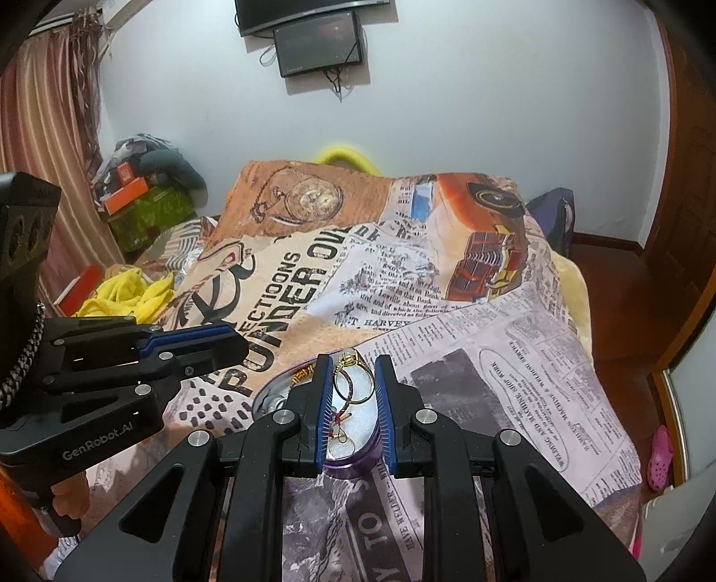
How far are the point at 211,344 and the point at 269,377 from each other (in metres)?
0.137

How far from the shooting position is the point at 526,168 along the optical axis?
1.100m

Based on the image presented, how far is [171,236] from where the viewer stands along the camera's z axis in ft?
3.292

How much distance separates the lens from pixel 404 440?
2.75 inches

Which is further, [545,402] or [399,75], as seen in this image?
[399,75]

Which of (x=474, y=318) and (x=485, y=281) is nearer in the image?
(x=474, y=318)

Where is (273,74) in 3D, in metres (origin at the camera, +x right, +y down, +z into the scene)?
(-0.377, -1.106, 1.014)

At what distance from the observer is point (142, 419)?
0.236 feet

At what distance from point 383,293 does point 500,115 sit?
1.283 meters

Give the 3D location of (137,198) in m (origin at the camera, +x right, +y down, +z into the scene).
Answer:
(-1.163, -0.538, 1.124)

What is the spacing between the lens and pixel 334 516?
0.462 ft

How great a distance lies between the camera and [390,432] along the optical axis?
72mm

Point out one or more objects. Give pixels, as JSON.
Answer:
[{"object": "beaded bracelet", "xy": [338, 418]}, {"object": "gold hoop ring", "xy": [354, 385]}]

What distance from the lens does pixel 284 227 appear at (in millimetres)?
532

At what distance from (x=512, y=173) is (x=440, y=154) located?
1.326ft

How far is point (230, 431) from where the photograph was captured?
20.0cm

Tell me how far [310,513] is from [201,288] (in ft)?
0.999

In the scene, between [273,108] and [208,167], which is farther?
[208,167]
